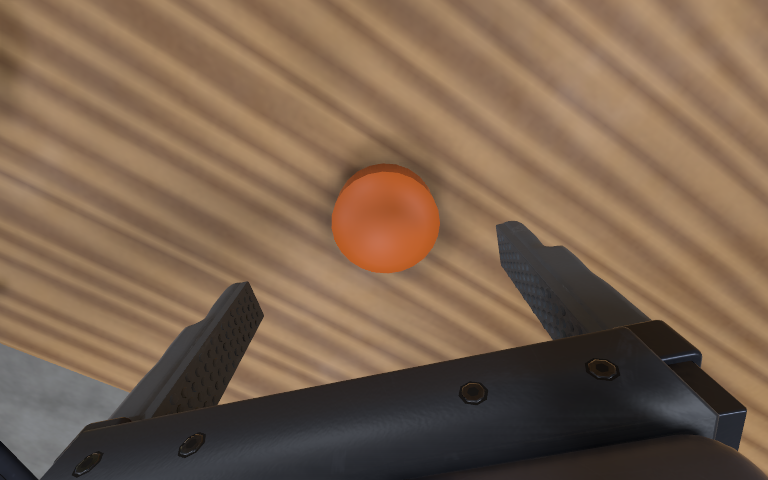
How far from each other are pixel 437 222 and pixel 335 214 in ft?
0.226

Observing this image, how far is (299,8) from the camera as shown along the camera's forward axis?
211mm

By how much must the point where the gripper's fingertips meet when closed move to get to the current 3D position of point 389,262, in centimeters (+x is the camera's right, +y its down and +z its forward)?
(0.8, 0.1, 8.3)

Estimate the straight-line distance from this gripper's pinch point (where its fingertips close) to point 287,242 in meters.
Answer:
0.137

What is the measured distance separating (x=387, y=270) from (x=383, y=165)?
74 millimetres

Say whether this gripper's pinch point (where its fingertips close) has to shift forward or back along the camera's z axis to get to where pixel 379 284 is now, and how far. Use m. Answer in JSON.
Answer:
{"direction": "forward", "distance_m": 0.131}

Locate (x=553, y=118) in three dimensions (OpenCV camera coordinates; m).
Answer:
(0.116, -0.083, 0.236)

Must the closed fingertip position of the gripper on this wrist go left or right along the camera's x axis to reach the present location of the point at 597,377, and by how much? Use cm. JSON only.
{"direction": "right", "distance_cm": 3.8}

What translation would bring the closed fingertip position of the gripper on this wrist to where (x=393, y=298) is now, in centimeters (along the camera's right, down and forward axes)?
(1.3, 3.5, 13.7)

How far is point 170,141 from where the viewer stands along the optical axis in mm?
241

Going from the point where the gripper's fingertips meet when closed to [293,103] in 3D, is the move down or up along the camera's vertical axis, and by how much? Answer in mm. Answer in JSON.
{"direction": "up", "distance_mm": 106}

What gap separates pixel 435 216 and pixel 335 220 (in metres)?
0.067

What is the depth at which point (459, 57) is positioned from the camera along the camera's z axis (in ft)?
0.727

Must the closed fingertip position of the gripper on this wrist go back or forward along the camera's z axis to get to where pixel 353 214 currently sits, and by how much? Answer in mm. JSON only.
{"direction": "forward", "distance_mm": 69}

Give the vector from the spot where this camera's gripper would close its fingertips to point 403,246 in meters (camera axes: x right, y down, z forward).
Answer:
(0.018, -0.010, 0.078)

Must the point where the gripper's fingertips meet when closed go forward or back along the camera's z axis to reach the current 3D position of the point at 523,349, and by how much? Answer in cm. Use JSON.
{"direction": "back", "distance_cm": 9.2}

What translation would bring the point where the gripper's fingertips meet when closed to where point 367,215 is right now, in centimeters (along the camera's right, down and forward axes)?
(-0.6, -3.0, 7.0)

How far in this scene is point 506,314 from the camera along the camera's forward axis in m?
0.299

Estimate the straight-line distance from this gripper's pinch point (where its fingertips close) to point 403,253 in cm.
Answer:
8.3

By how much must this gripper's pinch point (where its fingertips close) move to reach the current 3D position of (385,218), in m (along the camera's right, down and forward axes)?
(0.006, -0.029, 0.071)
